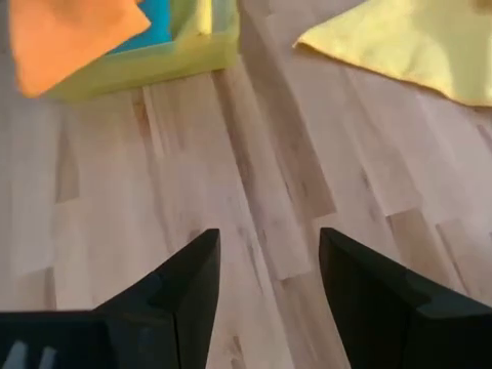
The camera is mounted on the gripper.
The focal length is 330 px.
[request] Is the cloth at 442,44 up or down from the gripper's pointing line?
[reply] Up
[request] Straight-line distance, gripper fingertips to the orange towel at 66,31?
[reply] 0.342 m
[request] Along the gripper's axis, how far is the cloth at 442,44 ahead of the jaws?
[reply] 0.344 m
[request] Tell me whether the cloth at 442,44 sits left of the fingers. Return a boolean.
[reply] False
